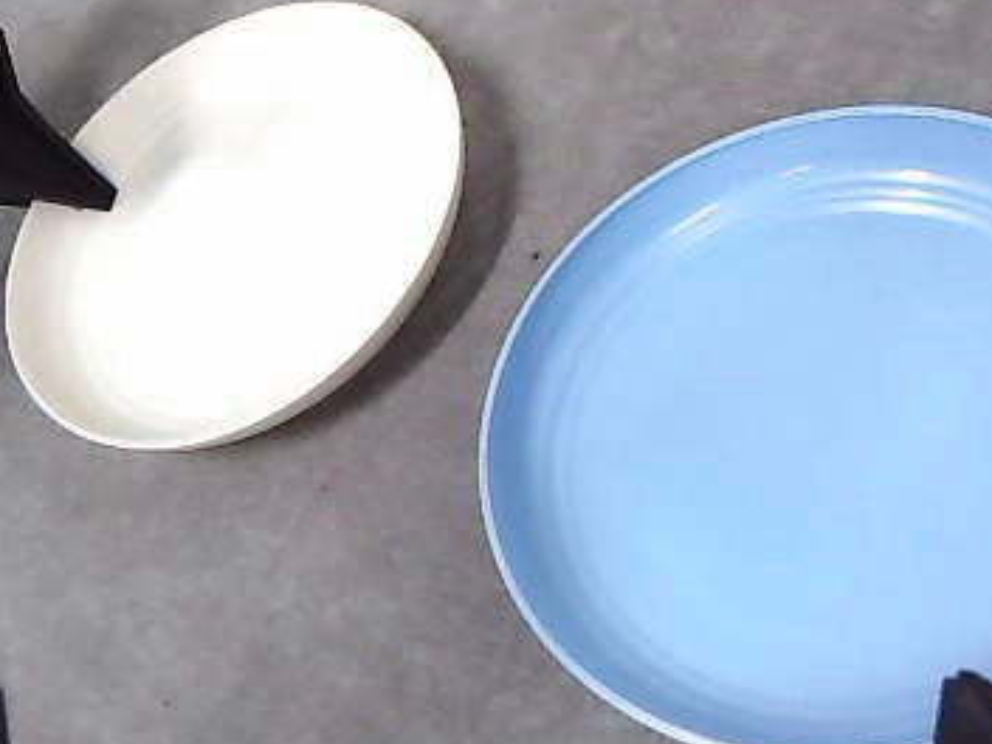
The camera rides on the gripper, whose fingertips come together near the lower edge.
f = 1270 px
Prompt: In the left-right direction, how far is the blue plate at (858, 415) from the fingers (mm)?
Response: right by 110

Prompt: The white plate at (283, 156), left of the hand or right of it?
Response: left

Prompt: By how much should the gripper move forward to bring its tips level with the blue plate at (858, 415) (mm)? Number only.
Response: 234

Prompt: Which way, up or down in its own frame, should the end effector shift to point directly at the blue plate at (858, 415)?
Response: down

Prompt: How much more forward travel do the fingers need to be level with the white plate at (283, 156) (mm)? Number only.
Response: 408

